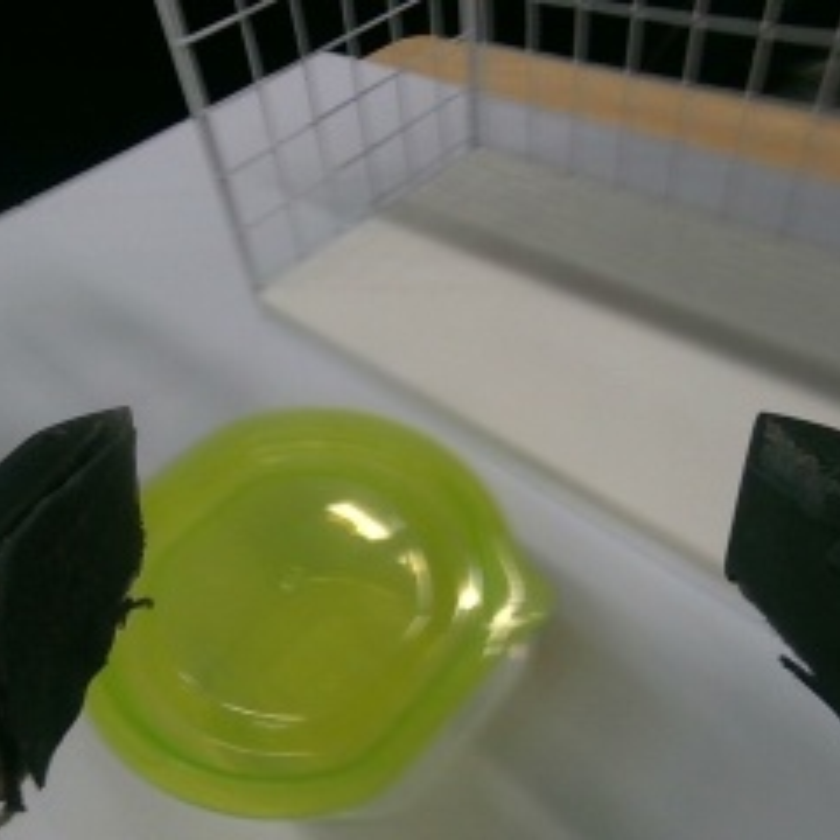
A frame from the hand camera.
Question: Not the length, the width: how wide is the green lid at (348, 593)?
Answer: 0.100 m, roughly.

